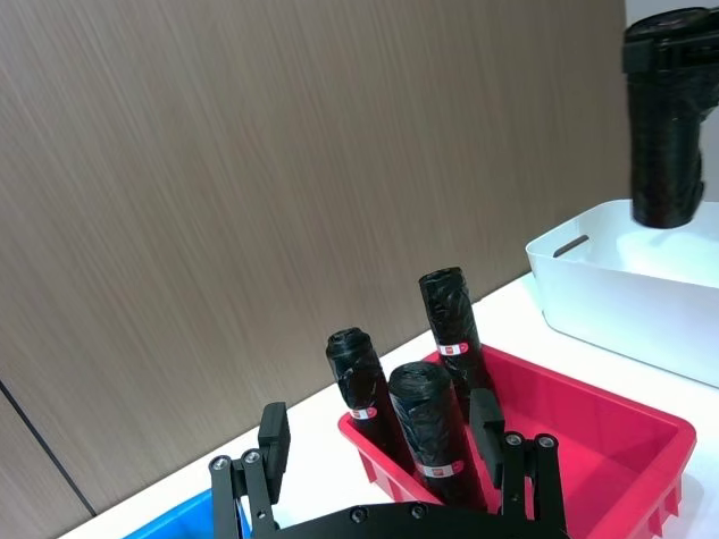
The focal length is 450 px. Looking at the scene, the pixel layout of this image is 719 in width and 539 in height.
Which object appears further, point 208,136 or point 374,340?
point 374,340

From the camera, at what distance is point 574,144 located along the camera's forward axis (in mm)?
749

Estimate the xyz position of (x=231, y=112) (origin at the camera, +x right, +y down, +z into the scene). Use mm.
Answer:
(-145, -177, 501)

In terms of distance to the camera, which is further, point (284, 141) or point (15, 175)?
point (284, 141)

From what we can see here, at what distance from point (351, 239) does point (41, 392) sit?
0.39 meters

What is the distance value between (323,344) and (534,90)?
504mm

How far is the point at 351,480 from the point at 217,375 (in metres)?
0.21

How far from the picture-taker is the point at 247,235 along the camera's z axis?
1.759 ft

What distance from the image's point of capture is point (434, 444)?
12.05 inches

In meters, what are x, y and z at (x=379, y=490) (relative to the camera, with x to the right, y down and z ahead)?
(0.020, 0.217, 0.439)

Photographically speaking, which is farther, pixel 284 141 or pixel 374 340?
pixel 374 340

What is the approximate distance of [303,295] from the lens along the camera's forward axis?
23.01 inches

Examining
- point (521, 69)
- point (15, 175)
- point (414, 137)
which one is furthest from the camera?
point (521, 69)

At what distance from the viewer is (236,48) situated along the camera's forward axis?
0.49 meters

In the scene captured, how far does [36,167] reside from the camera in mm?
432

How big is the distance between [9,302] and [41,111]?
191 millimetres

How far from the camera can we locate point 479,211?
688 millimetres

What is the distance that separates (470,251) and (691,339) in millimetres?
328

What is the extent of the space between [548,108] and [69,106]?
0.65 meters

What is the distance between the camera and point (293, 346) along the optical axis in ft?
1.94

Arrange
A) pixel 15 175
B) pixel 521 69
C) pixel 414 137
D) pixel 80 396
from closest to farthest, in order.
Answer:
pixel 15 175
pixel 80 396
pixel 414 137
pixel 521 69

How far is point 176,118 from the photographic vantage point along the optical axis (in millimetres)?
478

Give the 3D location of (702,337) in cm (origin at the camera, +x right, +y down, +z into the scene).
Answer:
(31.0, 6.2, 40.0)
